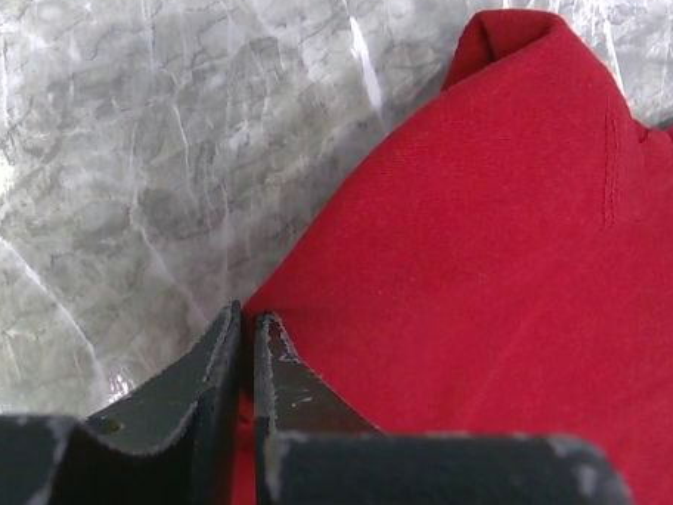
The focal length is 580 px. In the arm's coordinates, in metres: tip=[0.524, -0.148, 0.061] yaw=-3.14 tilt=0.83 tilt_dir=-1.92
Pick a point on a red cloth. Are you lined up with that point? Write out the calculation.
Red cloth: at (529, 265)
Going straight down, the gripper lands at: (209, 293)
Gap right in the picture ≈ 0.116 m
Gap up in the picture ≈ 0.007 m
Picture right, in the arm's axes = (cos(yaw), sin(yaw)) = (cos(-3.14), sin(-3.14)) = (-1.000, -0.002)
Picture up, in the arm's axes = (-sin(yaw), cos(yaw)) = (0.002, -1.000)
Move = gap right × picture right + gap up × picture up = 0.116 × (-1.000, -0.002) + 0.007 × (0.002, -1.000) = (-0.116, -0.007) m
Goal = tip + move = (0.524, -0.148) + (-0.116, -0.007) = (0.408, -0.155) m
Length of the move = √((-0.116)² + (-0.007)²) = 0.116 m
Lined up (within 0.02 m)? 0.116 ≥ 0.02, so no
